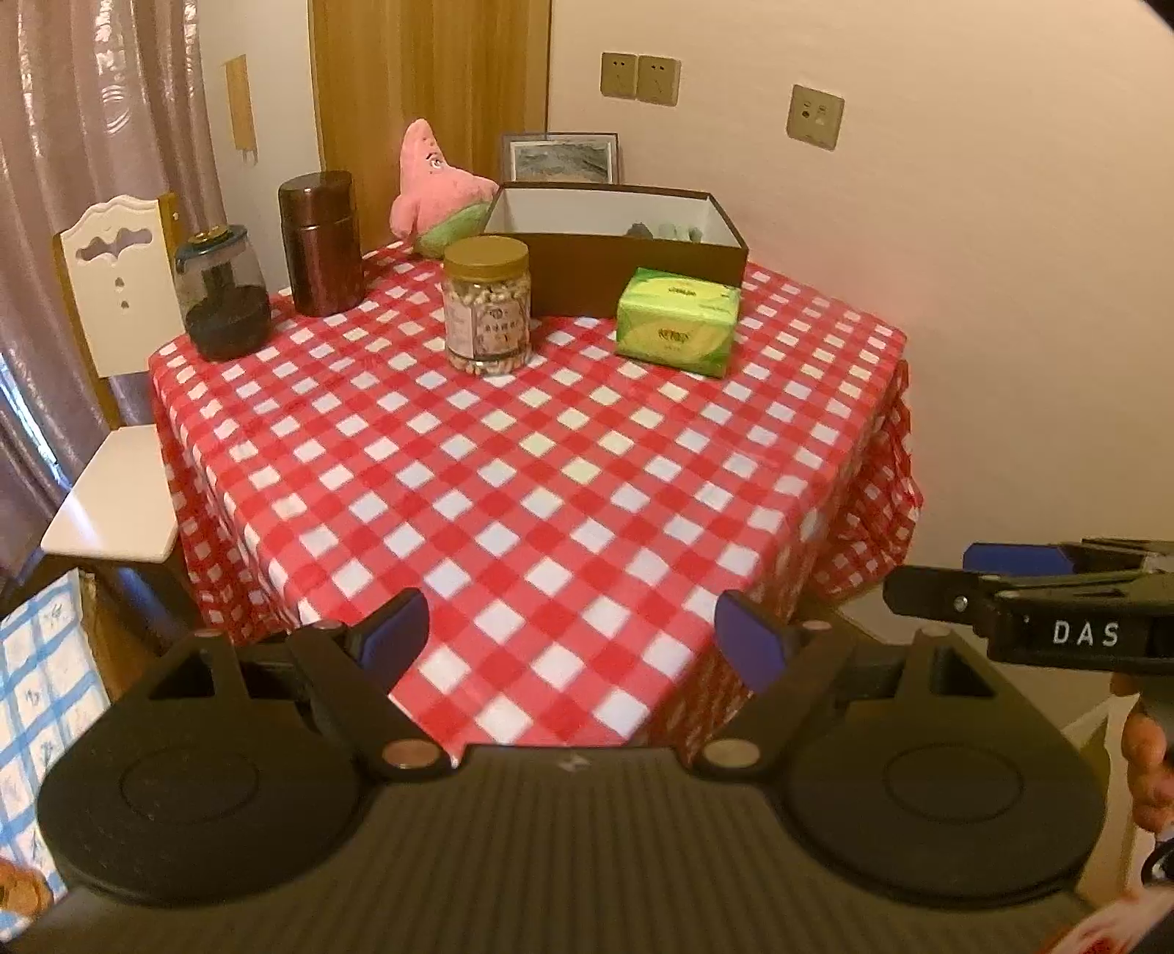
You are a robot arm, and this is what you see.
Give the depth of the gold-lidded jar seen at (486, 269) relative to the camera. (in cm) Approximately 53 cm.
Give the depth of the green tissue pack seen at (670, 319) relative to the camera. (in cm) Approximately 58 cm.
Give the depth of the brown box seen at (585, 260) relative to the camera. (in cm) Approximately 65 cm.
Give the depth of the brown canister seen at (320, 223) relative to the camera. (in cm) Approximately 62 cm.
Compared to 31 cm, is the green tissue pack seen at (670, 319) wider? no
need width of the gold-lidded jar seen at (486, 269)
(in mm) roughly 94 mm
